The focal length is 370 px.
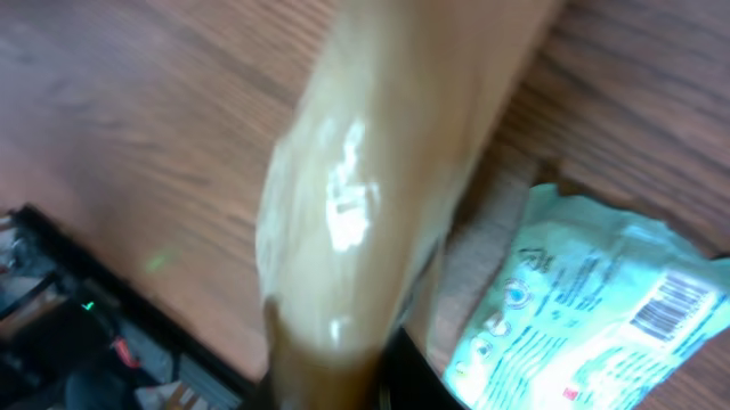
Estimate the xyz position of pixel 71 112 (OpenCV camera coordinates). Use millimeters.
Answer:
(-233, -73, 294)

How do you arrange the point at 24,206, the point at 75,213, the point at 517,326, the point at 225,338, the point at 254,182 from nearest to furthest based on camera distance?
the point at 517,326 < the point at 254,182 < the point at 225,338 < the point at 75,213 < the point at 24,206

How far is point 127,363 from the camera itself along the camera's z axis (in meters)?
0.39

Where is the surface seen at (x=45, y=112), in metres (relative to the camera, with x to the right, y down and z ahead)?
(-0.271, -0.078, 0.314)

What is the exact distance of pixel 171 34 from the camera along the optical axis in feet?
0.68

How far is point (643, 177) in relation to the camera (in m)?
0.13

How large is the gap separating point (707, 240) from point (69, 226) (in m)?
0.52

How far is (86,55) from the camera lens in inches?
9.91

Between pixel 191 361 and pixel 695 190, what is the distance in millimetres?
408

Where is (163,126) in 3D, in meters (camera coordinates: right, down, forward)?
(-0.133, -0.051, 0.247)

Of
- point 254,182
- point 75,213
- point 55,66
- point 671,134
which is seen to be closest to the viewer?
point 671,134

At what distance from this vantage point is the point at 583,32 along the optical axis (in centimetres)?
12.2

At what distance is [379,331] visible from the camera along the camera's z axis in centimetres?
7.4

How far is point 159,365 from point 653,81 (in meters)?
0.45

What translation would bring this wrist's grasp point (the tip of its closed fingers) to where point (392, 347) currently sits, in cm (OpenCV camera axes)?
(0.7, -0.5, -1.9)

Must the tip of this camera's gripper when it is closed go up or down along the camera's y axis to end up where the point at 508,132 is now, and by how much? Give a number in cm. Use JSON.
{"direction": "up", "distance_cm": 6.3}

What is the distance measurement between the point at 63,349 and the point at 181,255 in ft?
0.48

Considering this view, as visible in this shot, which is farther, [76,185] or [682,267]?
[76,185]

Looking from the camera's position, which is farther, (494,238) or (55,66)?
(55,66)

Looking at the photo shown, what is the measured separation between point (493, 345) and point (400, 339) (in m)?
0.11

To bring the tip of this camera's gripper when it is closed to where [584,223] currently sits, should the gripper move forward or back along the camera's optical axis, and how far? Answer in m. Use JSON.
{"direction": "forward", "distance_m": 0.047}

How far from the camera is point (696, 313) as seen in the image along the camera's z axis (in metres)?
0.13

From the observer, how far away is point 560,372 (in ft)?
0.52

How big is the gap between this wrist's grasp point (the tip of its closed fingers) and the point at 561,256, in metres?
0.09

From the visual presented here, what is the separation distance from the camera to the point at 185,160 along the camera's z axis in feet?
0.83

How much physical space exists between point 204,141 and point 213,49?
0.06 meters
